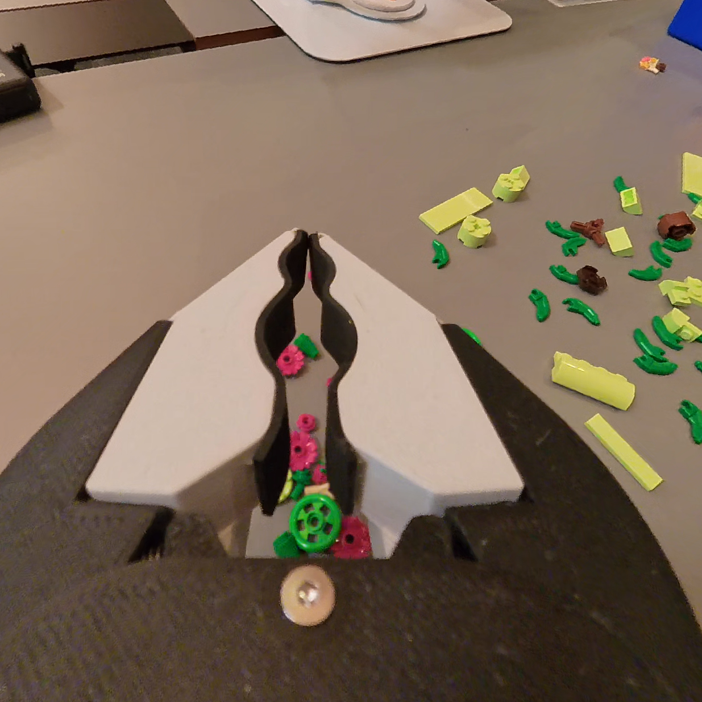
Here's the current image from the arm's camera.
What's the straight distance from the grey table @ x=124, y=210 over to the white book stand @ x=378, y=15?
Options: 48.3 centimeters | 30.7 centimeters | 75.9 centimeters
30.7 centimeters
Judging from the image, how far is the surface at x=102, y=406 from the surface at x=431, y=452?
Options: 8.5 centimeters | 5.4 centimeters
5.4 centimeters
How distant is the surface at x=170, y=355 from the surface at x=202, y=299?
1.8 centimeters
